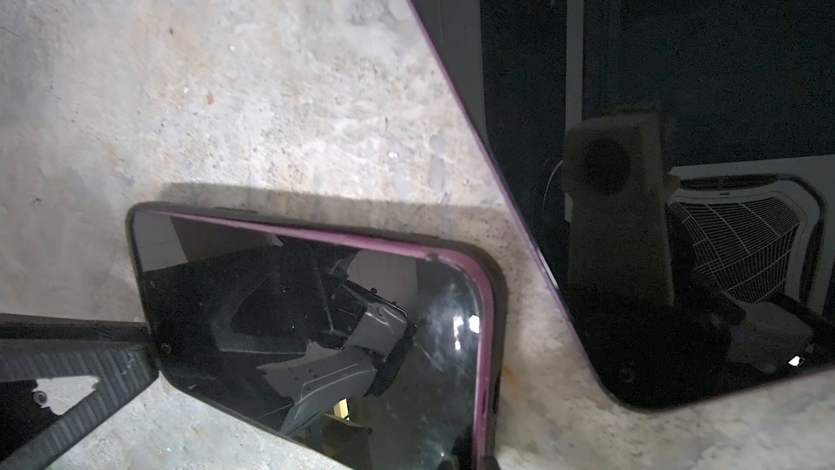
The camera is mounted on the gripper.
Q1. Teleop here, how wide is the purple-edged phone so I can set the jaws? Measure in centimeters.
A1. Maybe 7.4 cm.

